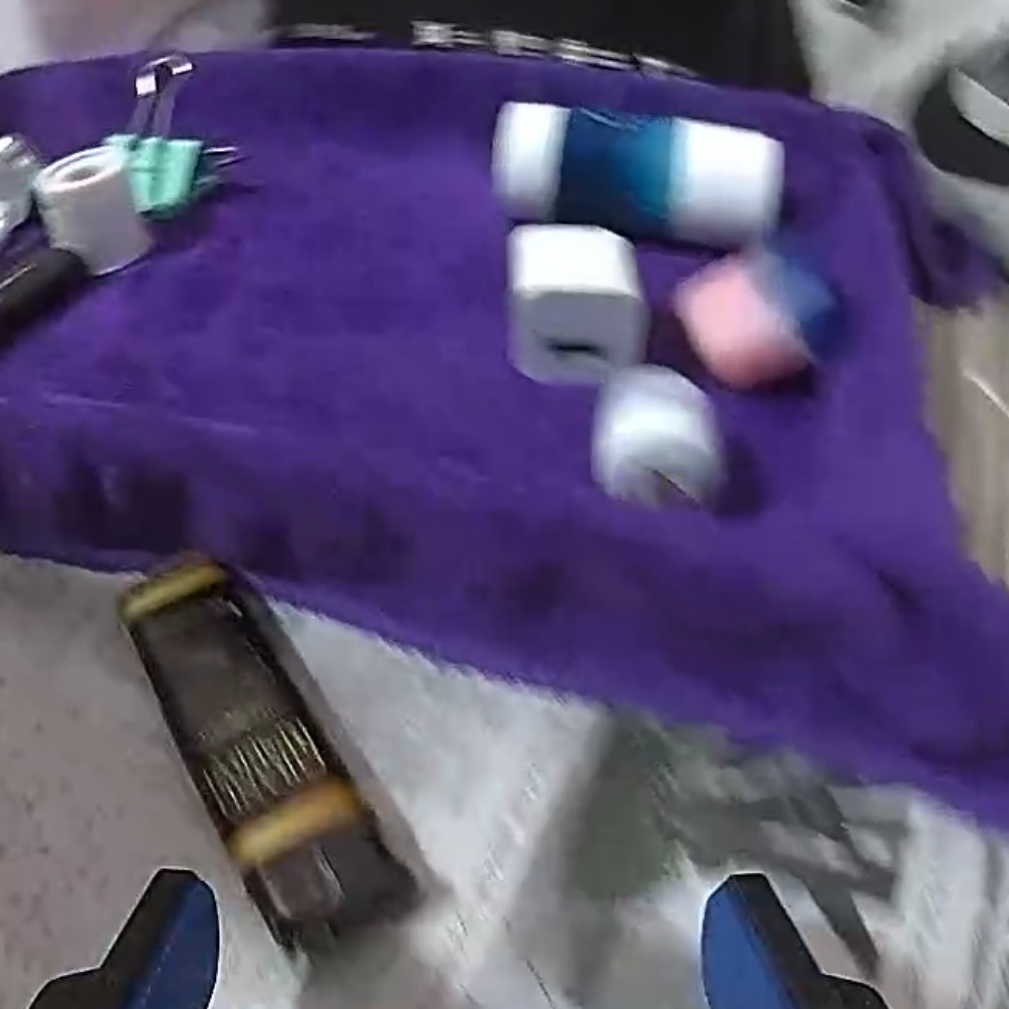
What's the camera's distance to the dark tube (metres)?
around 0.146 m
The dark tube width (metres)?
around 0.022 m
